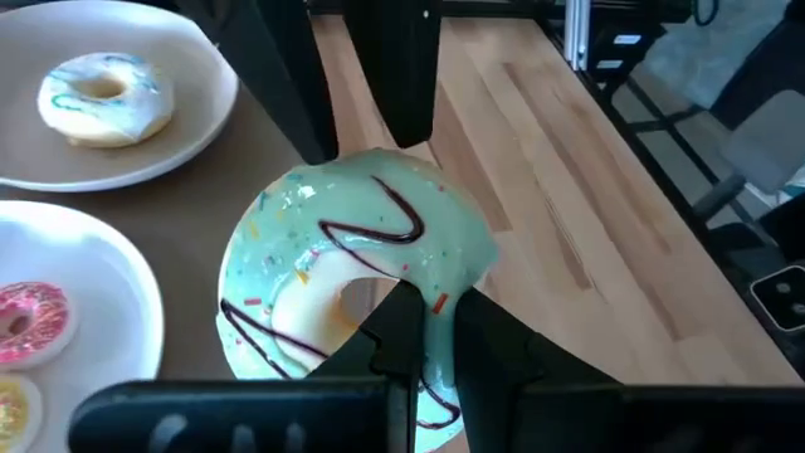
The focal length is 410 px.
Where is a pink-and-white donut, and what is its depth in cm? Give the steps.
Pixel: (38, 312)
Edge pixels: (38, 282), (38, 364)
Size in the image = 364 - 282 = 82 px
Physical size ≈ 4.5 cm
Distance = focal length * physical size / size in the image = 410 * 4.5 / 82 = 22.5 cm
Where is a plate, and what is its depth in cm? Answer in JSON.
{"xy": [52, 32], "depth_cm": 33.9}
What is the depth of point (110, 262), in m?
0.252
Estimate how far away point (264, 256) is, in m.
0.114
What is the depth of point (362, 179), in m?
0.106
